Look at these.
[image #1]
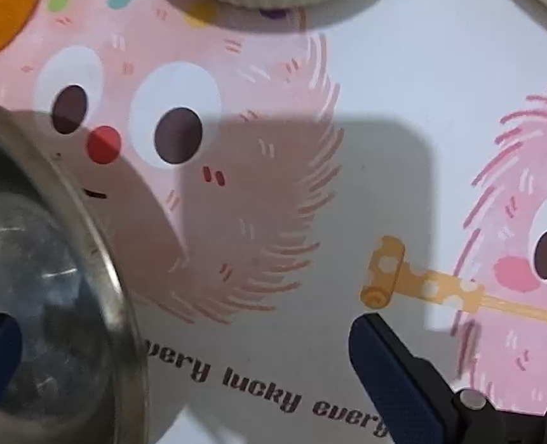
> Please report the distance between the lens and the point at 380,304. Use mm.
about 140 mm
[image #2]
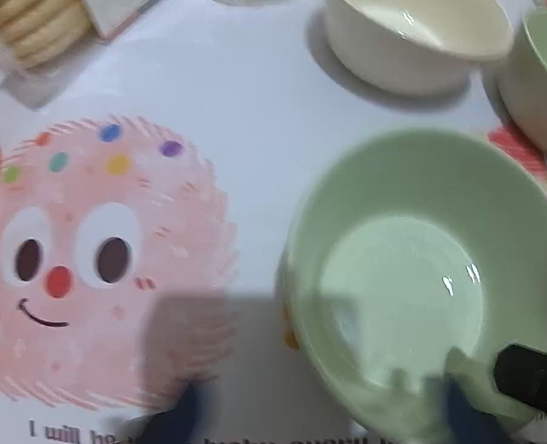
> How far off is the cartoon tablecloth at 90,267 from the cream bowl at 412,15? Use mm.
about 264 mm
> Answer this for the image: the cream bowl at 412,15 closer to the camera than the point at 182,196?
nope
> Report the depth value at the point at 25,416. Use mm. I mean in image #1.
about 147 mm
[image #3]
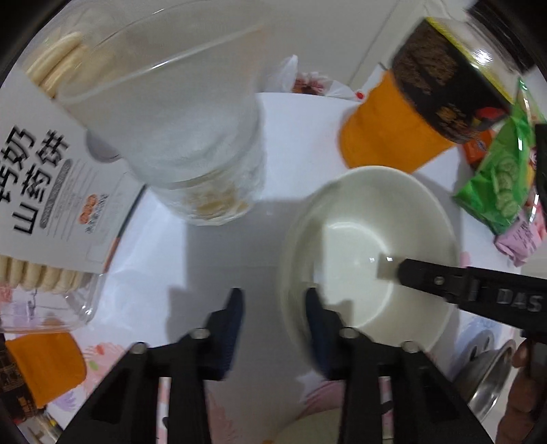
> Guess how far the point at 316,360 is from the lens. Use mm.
about 76 mm
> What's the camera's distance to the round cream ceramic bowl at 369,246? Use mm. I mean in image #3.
about 152 mm
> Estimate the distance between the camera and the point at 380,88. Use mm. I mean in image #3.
about 87 mm
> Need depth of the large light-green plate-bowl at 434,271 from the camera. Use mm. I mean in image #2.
about 157 mm
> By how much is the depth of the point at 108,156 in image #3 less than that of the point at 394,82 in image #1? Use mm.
40 mm
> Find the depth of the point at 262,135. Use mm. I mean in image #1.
about 139 mm
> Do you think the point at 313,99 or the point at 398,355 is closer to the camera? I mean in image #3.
the point at 398,355
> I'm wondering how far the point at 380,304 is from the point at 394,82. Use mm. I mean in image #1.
about 81 mm
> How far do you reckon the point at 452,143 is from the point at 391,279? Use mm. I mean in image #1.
about 55 mm
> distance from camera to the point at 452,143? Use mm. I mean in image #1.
about 135 mm
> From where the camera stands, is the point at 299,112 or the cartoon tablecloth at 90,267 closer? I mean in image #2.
the cartoon tablecloth at 90,267
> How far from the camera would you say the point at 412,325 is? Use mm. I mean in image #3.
about 109 mm
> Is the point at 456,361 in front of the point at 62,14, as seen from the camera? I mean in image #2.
yep
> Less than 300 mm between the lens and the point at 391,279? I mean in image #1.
yep
